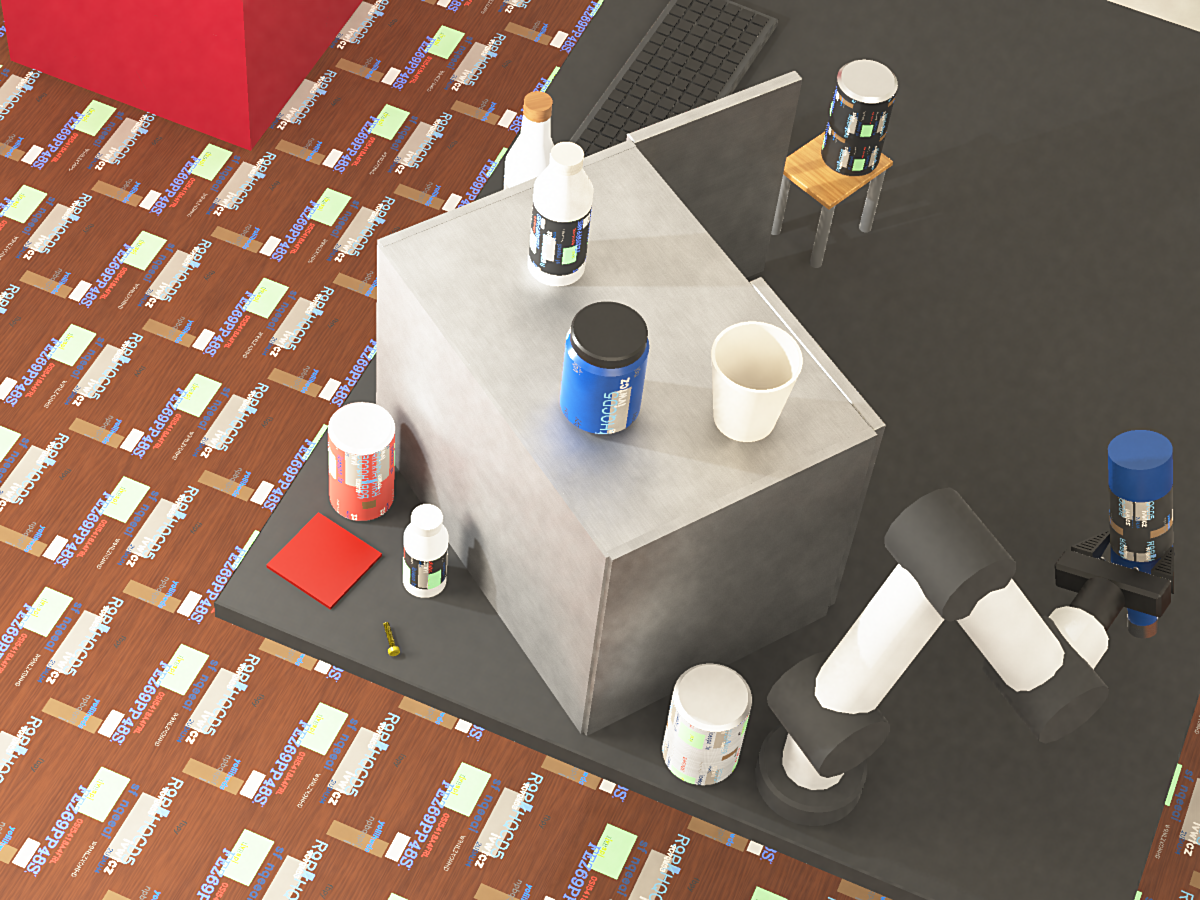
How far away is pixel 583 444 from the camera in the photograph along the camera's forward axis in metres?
2.131

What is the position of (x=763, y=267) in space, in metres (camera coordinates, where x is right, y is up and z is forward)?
(0.185, 0.206, 2.672)

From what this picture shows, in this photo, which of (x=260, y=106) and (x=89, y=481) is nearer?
(x=89, y=481)

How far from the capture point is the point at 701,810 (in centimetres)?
227.2

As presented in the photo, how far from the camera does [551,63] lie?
152.53 inches

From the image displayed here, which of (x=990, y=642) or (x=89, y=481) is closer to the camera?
(x=990, y=642)

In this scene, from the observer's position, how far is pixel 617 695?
7.443 feet

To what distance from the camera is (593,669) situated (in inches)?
86.91

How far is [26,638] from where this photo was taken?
3.140m

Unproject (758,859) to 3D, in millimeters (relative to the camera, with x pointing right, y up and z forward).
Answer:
(203, -524, 3028)

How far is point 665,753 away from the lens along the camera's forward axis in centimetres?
227.6

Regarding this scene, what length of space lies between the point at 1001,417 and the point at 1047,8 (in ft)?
2.211

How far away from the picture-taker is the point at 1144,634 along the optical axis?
2361 millimetres

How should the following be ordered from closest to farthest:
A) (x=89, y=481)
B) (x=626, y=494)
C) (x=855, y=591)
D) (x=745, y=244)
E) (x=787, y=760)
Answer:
(x=626, y=494)
(x=787, y=760)
(x=855, y=591)
(x=745, y=244)
(x=89, y=481)

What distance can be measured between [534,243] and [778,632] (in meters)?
0.473

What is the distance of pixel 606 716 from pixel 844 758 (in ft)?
0.819

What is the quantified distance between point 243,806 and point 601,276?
1.083 m
